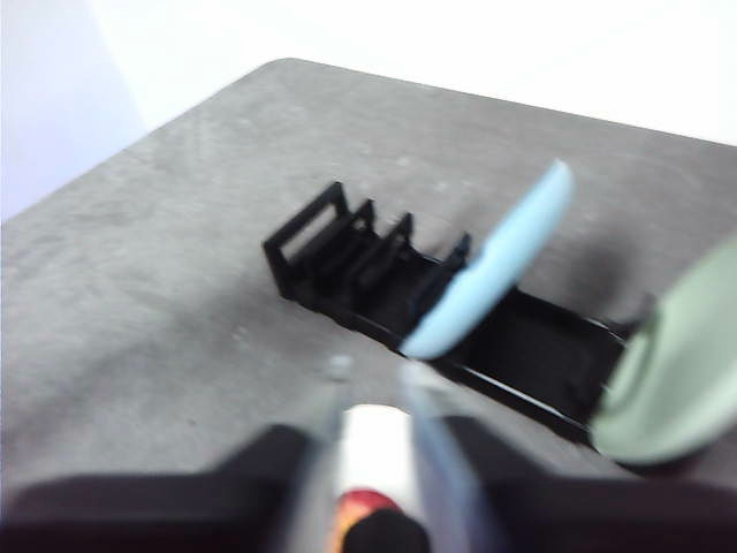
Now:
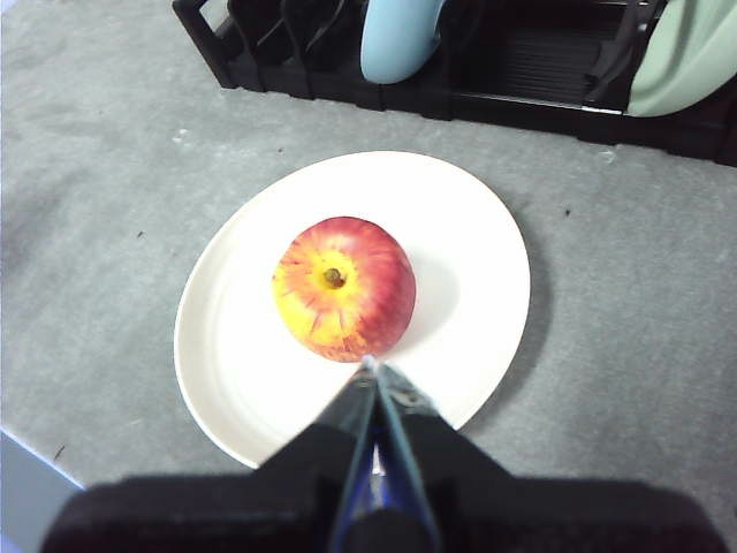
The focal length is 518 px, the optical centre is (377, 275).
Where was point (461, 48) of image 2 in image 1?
[475, 333]
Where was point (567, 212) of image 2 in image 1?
hidden
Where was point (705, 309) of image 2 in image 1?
out of view
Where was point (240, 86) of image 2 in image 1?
[296, 301]
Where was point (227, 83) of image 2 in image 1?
[287, 296]
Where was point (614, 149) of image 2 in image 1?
[581, 450]
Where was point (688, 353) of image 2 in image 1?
out of view
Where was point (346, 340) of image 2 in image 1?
out of view
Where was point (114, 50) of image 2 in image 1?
[195, 231]
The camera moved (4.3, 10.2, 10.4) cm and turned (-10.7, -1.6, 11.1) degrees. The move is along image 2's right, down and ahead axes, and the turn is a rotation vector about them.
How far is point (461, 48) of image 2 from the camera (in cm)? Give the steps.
In image 1: (475, 333)
Lens distortion: small
With the camera's turn undone = (475, 333) rotated by (10.7, 1.6, -11.1) degrees = (490, 215)
Shift in y = 215 - 48 = 167 px
Pixels from centre = 215 - 275 = -60 px
Depth = (focal length * move down - pixels from centre * move ahead) / shift = (518 * 10.2 - (-60) * 10.4) / 167 = (5283.6 - (-624)) / 167 = 5907.6 / 167 = 35.4 cm
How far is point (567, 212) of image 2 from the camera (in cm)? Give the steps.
In image 1: hidden, so can't triangulate
Depth by eye ≈ 30.4 cm
